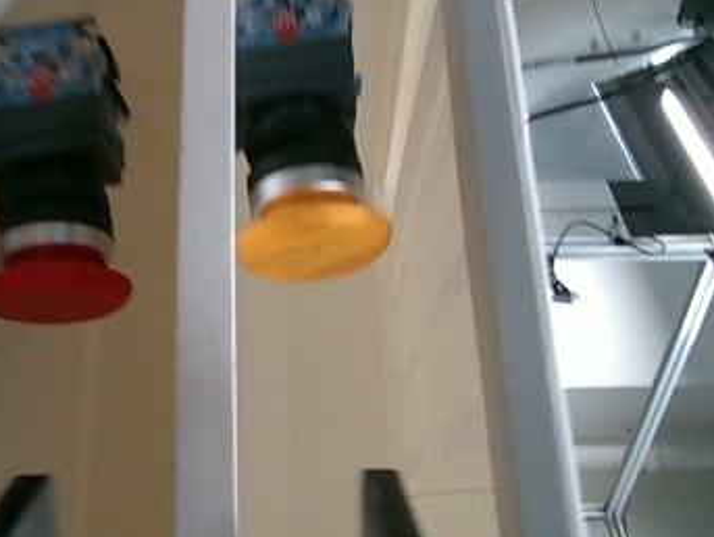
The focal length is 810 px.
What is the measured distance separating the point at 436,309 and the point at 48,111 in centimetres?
12.0

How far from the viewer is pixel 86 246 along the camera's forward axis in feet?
0.622

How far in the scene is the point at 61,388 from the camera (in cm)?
23.2

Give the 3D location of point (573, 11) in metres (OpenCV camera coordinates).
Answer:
(0.178, -0.213, 0.676)

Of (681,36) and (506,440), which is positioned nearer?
(506,440)

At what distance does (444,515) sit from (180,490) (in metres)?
0.115

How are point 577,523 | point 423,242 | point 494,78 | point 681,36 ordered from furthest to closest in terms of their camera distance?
point 681,36
point 423,242
point 494,78
point 577,523

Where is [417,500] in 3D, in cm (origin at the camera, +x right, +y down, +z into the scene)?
(2.1, 8.4, 30.7)

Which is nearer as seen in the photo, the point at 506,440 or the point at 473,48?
the point at 506,440

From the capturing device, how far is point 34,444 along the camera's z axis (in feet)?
0.704

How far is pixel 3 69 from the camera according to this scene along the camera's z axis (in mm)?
199

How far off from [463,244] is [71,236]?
92 mm

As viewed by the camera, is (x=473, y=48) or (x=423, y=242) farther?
(x=423, y=242)

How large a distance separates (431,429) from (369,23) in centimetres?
13.8

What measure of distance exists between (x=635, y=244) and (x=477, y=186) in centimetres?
175.3

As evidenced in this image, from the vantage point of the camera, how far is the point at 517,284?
0.567 feet

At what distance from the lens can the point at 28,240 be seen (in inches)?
7.27

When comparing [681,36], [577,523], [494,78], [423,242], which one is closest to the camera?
[577,523]

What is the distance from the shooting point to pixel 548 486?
16.2 centimetres

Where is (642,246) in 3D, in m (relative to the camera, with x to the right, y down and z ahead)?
(0.613, -0.051, 1.832)

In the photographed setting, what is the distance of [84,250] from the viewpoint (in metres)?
0.189

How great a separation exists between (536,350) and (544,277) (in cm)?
1.6

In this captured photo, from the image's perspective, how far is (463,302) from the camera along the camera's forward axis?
0.624ft
